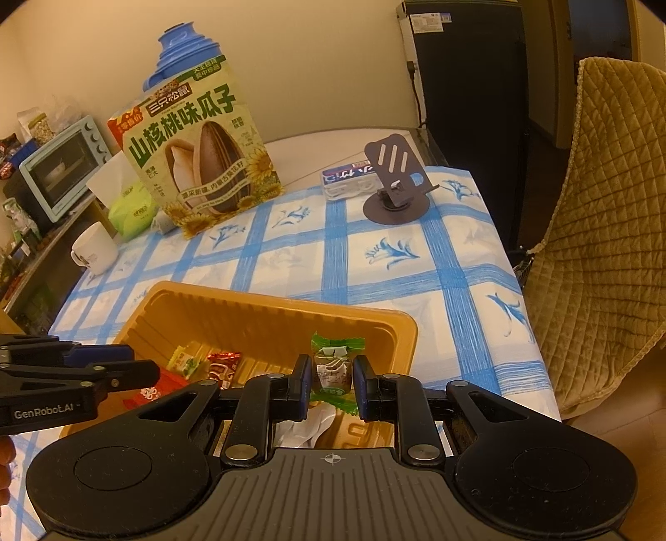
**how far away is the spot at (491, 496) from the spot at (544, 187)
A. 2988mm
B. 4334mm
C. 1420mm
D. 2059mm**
D

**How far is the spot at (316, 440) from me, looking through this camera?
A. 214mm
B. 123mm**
A

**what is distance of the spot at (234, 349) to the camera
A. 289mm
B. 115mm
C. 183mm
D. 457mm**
A

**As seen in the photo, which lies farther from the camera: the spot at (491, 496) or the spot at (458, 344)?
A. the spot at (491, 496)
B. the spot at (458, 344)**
B

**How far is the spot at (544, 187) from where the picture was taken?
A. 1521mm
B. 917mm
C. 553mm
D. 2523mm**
A

